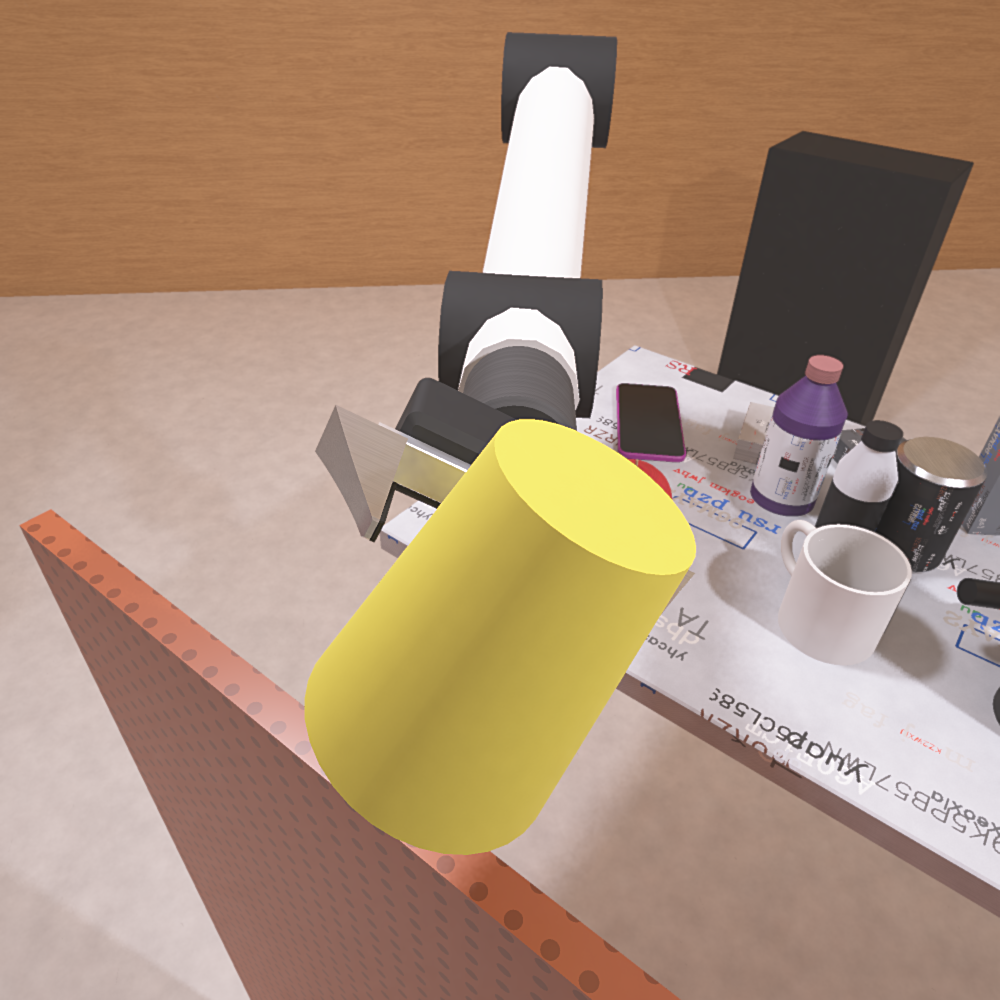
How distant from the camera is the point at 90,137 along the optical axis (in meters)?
2.800

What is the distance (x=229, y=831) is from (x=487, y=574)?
0.437m

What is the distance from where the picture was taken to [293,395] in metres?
2.590

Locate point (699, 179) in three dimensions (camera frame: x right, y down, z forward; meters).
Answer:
(0.826, -1.326, 3.181)

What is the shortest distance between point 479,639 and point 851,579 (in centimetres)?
57.0

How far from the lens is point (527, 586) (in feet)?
0.625

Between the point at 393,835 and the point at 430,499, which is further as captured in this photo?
the point at 430,499

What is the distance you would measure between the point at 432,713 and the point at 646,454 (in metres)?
0.675

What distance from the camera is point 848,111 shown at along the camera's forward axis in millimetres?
3086

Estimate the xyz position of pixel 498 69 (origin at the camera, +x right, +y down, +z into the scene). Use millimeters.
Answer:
(-6, -1586, 2831)

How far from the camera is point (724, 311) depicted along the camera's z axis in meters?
3.185

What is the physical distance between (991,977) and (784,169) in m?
1.898

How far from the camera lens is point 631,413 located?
91.5cm

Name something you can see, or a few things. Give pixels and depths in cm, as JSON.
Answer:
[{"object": "phone", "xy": [649, 423], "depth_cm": 89.9}, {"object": "cup", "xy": [496, 640], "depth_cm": 19.7}]

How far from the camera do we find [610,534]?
19.6 centimetres

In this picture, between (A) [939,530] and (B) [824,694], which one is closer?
(B) [824,694]

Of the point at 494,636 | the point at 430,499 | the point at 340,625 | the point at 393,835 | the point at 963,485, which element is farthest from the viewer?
the point at 340,625

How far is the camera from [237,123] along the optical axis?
2.833 m
